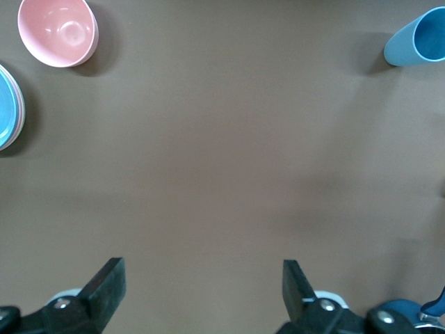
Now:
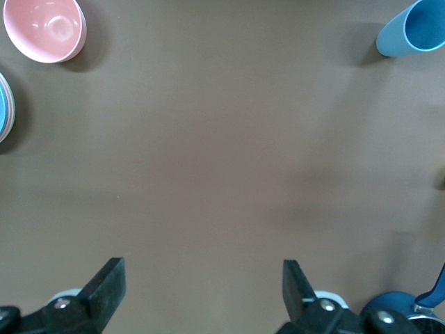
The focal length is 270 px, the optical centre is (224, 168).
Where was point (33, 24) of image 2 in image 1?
[46, 29]
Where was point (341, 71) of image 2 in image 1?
[348, 79]
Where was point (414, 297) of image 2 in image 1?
[419, 305]
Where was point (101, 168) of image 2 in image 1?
[108, 172]
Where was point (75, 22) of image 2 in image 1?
[87, 28]
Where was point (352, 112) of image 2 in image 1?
[360, 120]
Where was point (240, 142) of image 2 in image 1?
[247, 148]
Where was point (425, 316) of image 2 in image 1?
[431, 325]
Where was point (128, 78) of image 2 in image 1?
[138, 83]
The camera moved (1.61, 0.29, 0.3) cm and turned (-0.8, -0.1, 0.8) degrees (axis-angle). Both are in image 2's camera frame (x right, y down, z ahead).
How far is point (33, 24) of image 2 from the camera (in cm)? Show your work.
Same point in image 1: (46, 29)
Lens distortion: small
Without the rotation = (46, 29) rotated by (0.8, 0.1, -0.8) degrees = (43, 27)
Parallax in x = 43 − 33 = 10 px
Pixels from centre = 43 − 224 = -181 px
Depth = (focal length × move right − pixels from centre × move ahead) / parallax = (270 × 1.61 − (-181) × 0.3) / 10 = (434.7 − (-54.3)) / 10 = 489 / 10 = 48.9 cm
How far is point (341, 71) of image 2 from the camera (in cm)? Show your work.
Same point in image 1: (348, 79)
Lens distortion: small
Without the rotation = (348, 79) rotated by (0.8, 0.1, -0.8) degrees = (348, 73)
Parallax in x = 348 − 341 = 7 px, too small to triangulate
Depth by eye ≈ 51.8 cm
